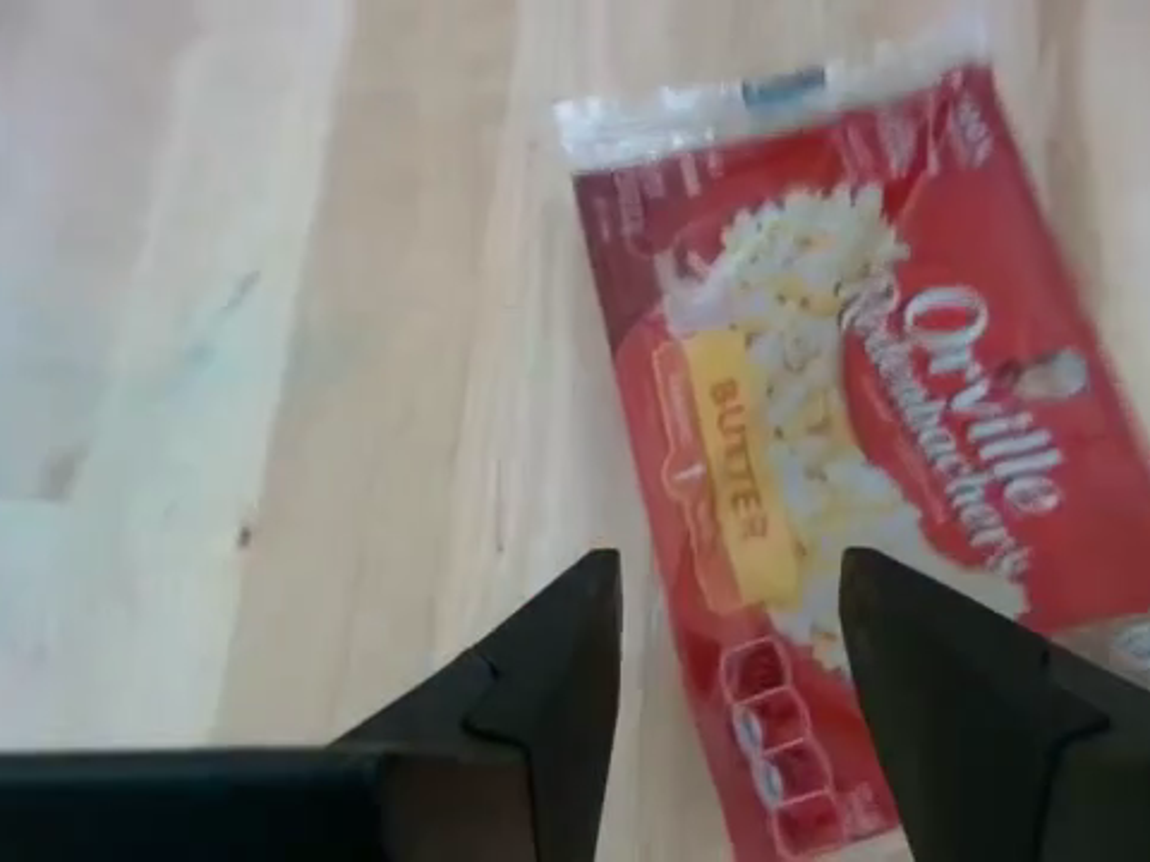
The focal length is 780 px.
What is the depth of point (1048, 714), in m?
0.061
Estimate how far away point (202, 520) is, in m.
0.179
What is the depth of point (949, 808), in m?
0.075
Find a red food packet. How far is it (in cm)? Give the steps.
Position in the image: (875, 403)
Endpoints: (643, 494), (1103, 358)
Size in the image = sqrt((1103 - 643)^2 + (494 - 358)^2) = 480 px
True size ≈ 10.7 cm
Depth = focal length * true size / size in the image = 780 * 10.7 / 480 = 17.4 cm
